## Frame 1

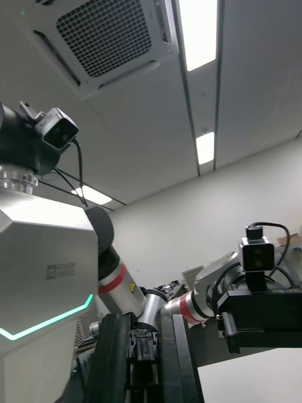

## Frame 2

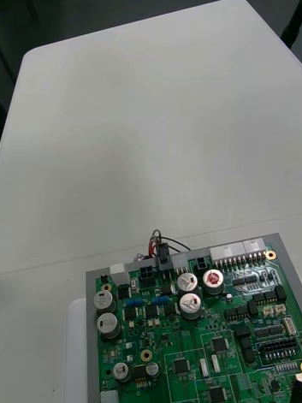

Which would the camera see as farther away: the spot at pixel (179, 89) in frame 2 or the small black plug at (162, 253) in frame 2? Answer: The spot at pixel (179, 89) in frame 2.
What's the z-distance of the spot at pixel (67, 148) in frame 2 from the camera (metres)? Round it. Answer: 0.7m.
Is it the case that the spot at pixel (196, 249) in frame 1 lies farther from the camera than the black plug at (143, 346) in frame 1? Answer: Yes.
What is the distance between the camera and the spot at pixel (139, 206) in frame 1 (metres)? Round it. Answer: 5.6m.
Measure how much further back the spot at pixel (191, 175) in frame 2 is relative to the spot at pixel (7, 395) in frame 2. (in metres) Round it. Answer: 0.2m.
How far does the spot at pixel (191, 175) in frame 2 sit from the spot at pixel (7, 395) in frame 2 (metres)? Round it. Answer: 0.4m.
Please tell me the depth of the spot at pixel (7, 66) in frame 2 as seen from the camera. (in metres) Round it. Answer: 2.4m.
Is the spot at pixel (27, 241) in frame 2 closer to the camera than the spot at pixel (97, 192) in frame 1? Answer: Yes.
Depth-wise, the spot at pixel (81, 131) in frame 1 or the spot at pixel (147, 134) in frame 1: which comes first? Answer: The spot at pixel (81, 131) in frame 1.
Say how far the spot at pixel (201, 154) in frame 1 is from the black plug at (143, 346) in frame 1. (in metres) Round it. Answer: 4.5m.
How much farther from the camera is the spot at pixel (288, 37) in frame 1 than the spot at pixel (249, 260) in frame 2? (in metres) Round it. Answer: 2.1m.
